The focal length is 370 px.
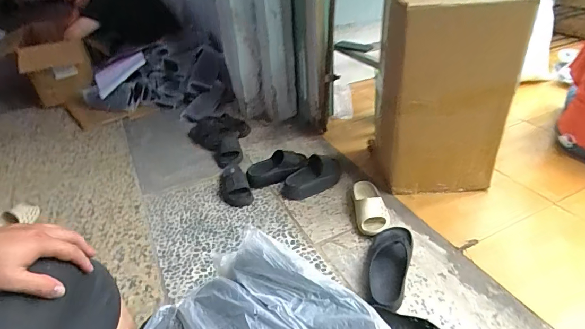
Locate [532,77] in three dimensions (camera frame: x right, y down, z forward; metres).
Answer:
(1.126, -0.408, 1.744)

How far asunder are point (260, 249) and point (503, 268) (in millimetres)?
652

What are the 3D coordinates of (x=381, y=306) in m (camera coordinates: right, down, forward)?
(0.205, 0.326, 0.851)

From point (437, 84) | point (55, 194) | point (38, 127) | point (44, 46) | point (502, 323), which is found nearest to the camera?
point (502, 323)

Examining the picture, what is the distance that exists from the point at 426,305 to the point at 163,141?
1167mm

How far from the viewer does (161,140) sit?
157.4 centimetres

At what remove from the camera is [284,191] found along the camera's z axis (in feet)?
4.122

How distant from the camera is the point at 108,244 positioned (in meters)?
1.107

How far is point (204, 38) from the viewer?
1.702 meters

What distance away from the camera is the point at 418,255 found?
992 mm

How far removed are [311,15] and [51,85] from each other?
4.084 ft

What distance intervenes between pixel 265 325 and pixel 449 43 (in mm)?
782

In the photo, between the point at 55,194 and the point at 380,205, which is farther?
the point at 55,194

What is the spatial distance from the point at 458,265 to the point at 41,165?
59.20 inches

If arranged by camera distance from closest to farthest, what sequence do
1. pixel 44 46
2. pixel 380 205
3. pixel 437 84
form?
pixel 437 84
pixel 380 205
pixel 44 46

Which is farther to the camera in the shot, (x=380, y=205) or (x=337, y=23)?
(x=337, y=23)

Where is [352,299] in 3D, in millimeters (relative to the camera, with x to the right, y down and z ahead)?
(100, 223, 616)

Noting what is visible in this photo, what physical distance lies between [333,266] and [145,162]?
886 mm

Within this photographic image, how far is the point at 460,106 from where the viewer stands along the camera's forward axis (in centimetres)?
102.5

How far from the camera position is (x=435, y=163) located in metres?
1.138

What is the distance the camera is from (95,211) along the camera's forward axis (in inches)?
48.34

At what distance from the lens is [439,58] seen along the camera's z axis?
944 millimetres
